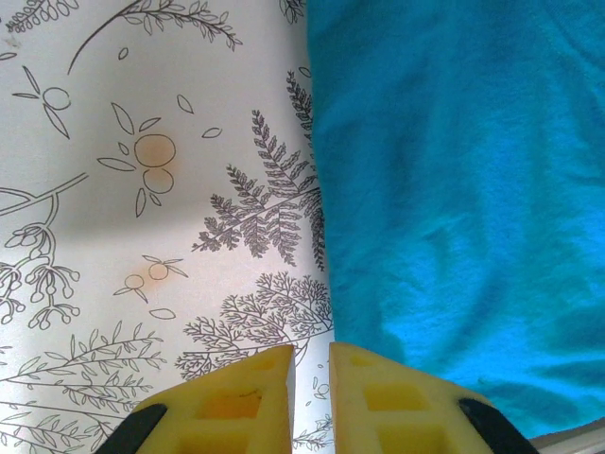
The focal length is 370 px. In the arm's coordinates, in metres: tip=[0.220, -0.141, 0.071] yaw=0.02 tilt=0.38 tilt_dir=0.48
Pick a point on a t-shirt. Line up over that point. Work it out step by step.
T-shirt: at (454, 190)
Going straight down, the gripper lands at: (261, 275)
Error right in the image ≈ 0.076 m
Error up in the image ≈ 0.030 m
Image right, in the arm's axes = (cos(yaw), sin(yaw)) = (cos(0.02), sin(0.02)) = (1.000, 0.020)
Image up, in the arm's axes = (-sin(yaw), cos(yaw)) = (-0.020, 1.000)
Move = error right * image right + error up * image up = 0.076 * (1.000, 0.020) + 0.030 * (-0.020, 1.000) = (0.075, 0.032) m
New position = tip + move = (0.220, -0.141) + (0.075, 0.032) = (0.295, -0.109) m
Distance to move = sqrt(0.075^2 + 0.032^2) = 0.082 m
Already lined up (within 0.02 m)? 0.082 >= 0.02, so no
